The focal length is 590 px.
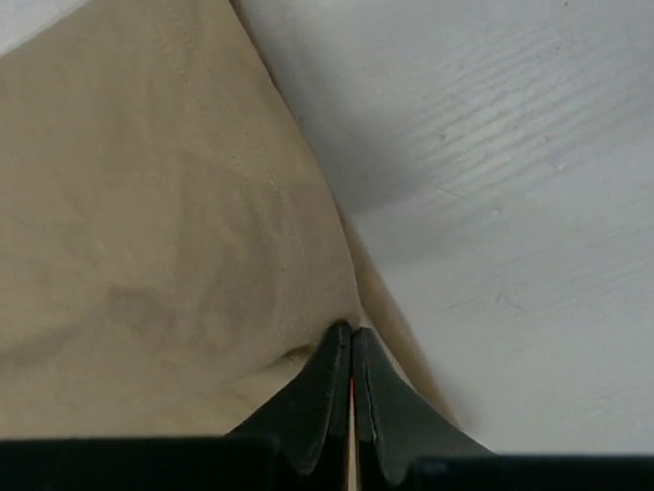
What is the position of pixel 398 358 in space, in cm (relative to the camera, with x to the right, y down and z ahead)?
(2.7, 4.3, 22.0)

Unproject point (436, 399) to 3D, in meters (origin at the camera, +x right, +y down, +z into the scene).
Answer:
(0.044, 0.061, 0.228)

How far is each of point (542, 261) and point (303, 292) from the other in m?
0.085

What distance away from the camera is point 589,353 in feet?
0.711

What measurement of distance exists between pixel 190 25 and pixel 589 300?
16.4 cm

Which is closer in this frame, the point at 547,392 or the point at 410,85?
the point at 410,85

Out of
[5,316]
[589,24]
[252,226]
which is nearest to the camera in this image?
[589,24]

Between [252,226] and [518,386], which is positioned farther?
[518,386]

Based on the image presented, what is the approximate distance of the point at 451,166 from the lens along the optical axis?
0.191 m

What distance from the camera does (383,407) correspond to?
9.1cm

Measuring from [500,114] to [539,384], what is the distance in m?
0.108

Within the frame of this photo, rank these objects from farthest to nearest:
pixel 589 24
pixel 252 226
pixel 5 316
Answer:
1. pixel 5 316
2. pixel 252 226
3. pixel 589 24

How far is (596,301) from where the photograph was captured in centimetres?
20.8

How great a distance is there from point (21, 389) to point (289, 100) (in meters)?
0.157

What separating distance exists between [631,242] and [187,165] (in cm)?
15.3

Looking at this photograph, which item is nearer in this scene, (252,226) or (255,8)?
(255,8)

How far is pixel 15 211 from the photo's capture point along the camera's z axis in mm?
204

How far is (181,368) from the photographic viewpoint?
0.736 feet

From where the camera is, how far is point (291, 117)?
0.611 feet

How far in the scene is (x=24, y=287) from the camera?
21.5 cm

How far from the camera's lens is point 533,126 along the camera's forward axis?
0.185 meters

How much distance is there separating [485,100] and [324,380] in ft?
0.381

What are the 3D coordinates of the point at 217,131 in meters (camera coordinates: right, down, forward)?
(-0.035, -0.036, 0.188)
